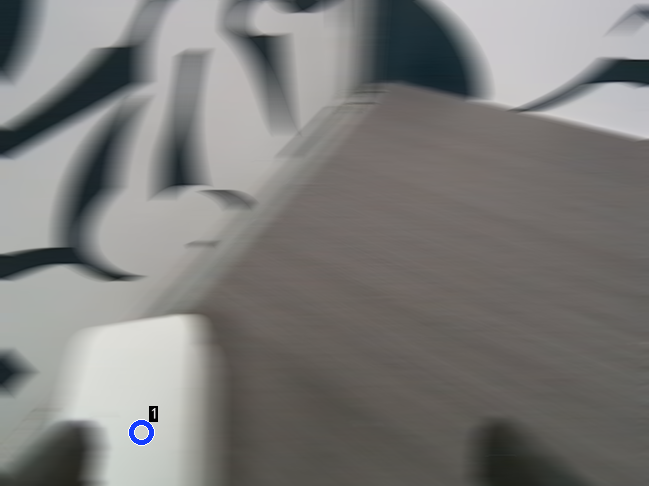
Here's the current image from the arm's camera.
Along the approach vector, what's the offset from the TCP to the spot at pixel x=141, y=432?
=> Around 2.5 inches
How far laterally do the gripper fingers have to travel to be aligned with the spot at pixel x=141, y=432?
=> Left 2.5 inches
